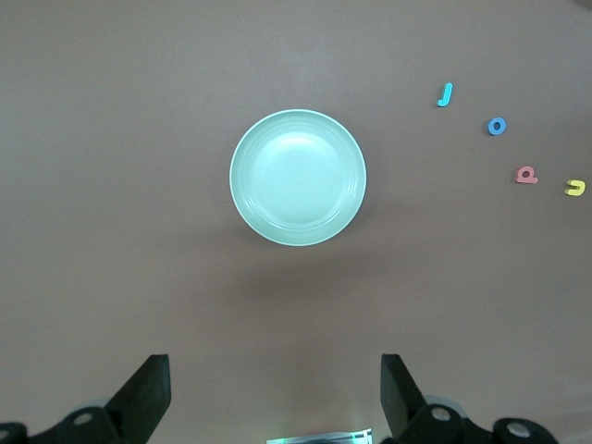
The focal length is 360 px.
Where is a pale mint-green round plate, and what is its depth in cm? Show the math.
Location: (297, 166)
Opposite edges: (229, 177), (365, 177)
Size in the image = 365 - 229 = 136 px
Actual size: about 19.6 cm
Depth = focal length * actual size / size in the image = 360 * 19.6 / 136 = 51.9 cm
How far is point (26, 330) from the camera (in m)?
0.59
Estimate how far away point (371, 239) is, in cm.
56.5
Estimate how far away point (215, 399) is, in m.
0.63
